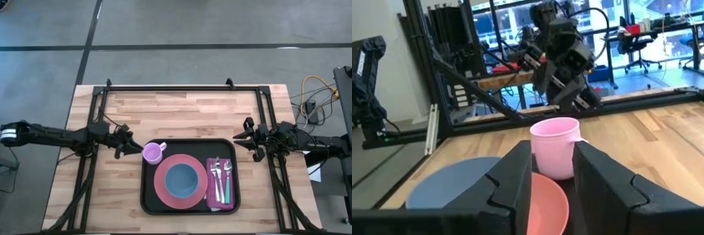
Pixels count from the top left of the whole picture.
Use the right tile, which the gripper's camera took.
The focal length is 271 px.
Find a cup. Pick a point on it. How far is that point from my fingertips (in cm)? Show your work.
Where the fingertips would meet: pixel (558, 156), depth ~ 10.9 cm
Cup: pixel (556, 145), depth ~ 43.9 cm
Ahead = object depth - fingertip depth = 43.9 - 10.9 = 33.0 cm
Right of the fingertips ~ 2.9 cm
Down from the fingertips ~ 3.9 cm
Distance = sqrt(ahead**2 + right**2 + down**2) = sqrt(33.0**2 + 2.9**2 + 3.9**2) = 33.4 cm
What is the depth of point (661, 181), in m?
0.419
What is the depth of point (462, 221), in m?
0.034
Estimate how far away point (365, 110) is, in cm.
74.7
